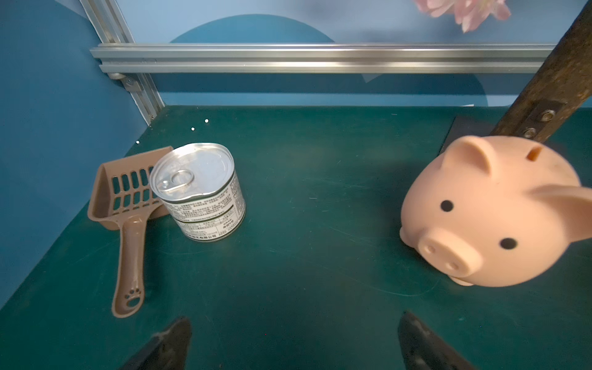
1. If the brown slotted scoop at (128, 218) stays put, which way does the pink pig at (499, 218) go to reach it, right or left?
left
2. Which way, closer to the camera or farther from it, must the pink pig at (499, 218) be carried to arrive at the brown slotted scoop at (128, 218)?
farther
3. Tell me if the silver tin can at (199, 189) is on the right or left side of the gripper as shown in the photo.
left
